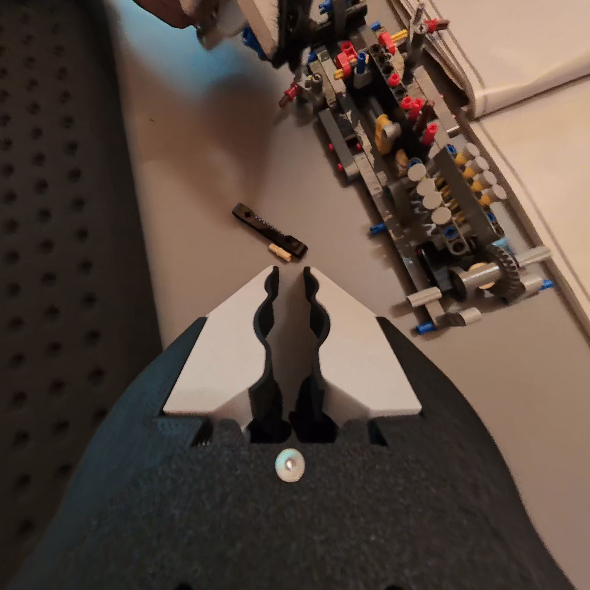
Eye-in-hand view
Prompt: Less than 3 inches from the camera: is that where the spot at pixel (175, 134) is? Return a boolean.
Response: False

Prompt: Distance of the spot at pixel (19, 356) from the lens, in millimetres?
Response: Roughly 142 millimetres from the viewpoint.

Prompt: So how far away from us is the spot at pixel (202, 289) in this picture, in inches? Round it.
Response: Somewhere near 6 inches.

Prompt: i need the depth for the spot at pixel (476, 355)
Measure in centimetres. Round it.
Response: It's roughly 14 centimetres from the lens.

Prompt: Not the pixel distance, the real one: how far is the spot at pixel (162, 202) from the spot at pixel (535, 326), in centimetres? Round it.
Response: Estimated: 24 centimetres.

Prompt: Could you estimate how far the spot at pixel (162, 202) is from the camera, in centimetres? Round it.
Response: About 17 centimetres.

